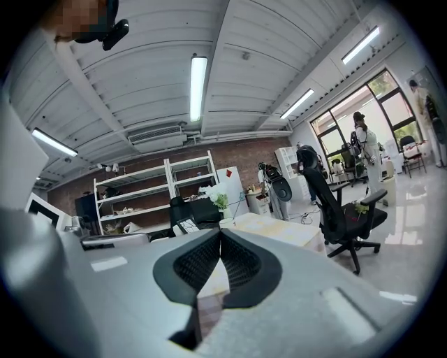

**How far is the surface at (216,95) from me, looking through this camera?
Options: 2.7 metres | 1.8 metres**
1.8 metres

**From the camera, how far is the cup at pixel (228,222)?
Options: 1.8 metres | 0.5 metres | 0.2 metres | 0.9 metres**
0.5 metres

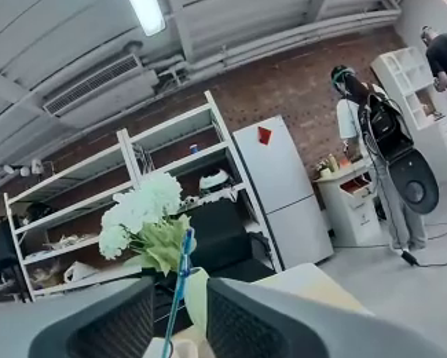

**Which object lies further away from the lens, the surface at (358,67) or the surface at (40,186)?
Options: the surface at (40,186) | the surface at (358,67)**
the surface at (358,67)

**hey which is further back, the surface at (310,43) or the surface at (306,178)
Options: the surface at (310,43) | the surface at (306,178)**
the surface at (310,43)

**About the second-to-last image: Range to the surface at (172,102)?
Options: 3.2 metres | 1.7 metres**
1.7 metres

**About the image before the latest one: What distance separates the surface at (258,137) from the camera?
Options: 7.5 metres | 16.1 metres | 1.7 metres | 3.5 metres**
3.5 metres

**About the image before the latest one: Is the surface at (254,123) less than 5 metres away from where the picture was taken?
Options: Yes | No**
Yes

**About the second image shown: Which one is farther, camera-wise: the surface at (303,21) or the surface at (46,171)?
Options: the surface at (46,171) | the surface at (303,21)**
the surface at (303,21)

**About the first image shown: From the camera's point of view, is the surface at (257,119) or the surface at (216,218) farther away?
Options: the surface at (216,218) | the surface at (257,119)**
the surface at (257,119)

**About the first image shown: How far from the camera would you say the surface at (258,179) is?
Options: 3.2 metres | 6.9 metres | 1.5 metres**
3.2 metres

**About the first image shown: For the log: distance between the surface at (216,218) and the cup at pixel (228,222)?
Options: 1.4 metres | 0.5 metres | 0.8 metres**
1.4 metres

